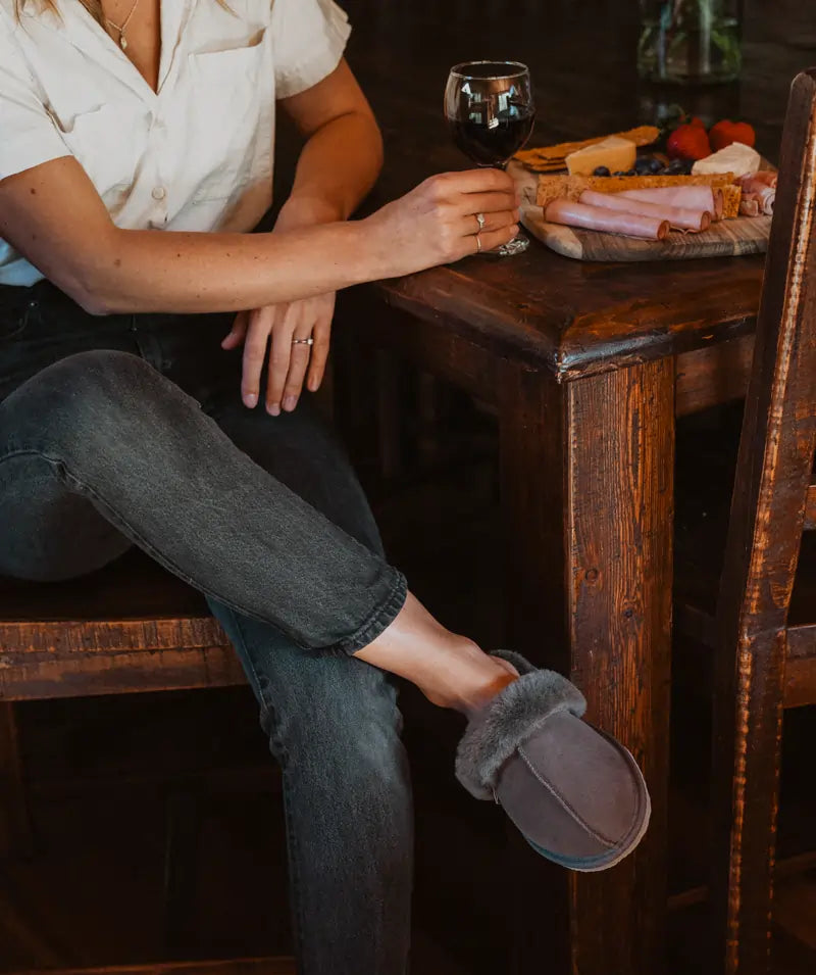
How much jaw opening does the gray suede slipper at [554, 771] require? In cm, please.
10.7 cm.
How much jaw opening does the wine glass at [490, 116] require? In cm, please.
7.9 cm.
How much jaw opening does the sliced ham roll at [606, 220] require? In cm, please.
2.1 cm.
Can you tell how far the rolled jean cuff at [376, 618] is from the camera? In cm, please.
180.6 cm.
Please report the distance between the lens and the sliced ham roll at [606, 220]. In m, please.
1.887 m.
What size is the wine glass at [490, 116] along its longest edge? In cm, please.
17.7 cm.
